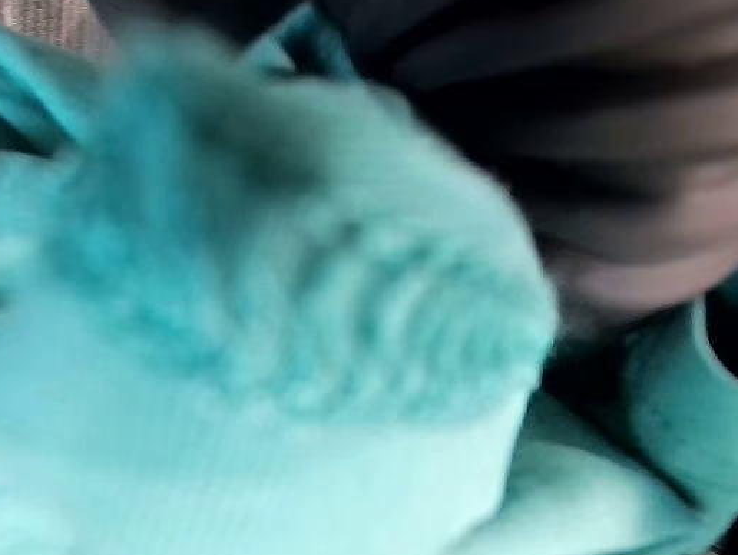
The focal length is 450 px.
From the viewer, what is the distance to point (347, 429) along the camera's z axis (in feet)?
0.197

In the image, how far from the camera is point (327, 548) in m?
0.065

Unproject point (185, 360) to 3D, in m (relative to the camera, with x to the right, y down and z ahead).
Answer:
(-0.023, 0.011, 0.056)

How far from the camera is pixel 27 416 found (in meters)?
0.059

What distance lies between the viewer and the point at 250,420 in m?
0.058

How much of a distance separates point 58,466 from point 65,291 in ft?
0.081

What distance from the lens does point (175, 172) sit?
0.057 metres

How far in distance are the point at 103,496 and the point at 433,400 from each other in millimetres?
48

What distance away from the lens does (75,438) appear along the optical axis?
0.194ft

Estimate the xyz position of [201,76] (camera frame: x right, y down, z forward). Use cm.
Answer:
(-2.1, -2.6, 5.9)

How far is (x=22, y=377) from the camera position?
0.059m

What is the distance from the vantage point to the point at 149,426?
58 mm

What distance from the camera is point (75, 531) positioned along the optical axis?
0.202ft

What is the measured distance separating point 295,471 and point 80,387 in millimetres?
31

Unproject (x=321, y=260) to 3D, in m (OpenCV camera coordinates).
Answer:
(-0.006, -0.002, 0.056)

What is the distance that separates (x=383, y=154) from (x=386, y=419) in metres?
0.036

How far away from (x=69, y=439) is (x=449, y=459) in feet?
0.177

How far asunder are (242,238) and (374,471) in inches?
1.48
